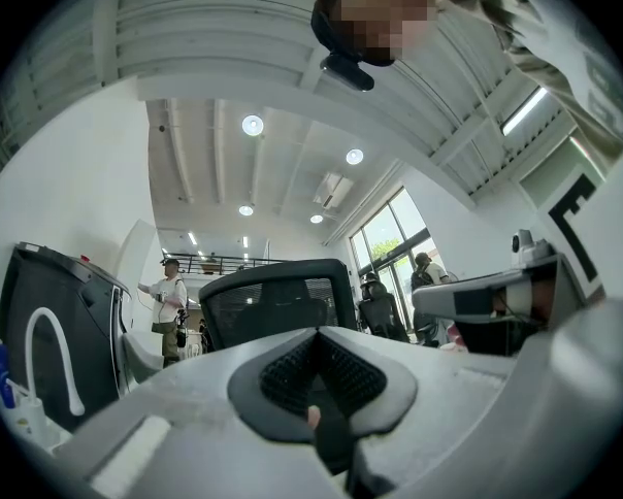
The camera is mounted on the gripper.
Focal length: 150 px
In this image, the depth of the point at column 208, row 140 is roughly 3.66 m.
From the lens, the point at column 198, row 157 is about 4.01 m away.
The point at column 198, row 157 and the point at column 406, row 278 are 7.60 m apart.
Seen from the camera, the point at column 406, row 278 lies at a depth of 4.07 m.
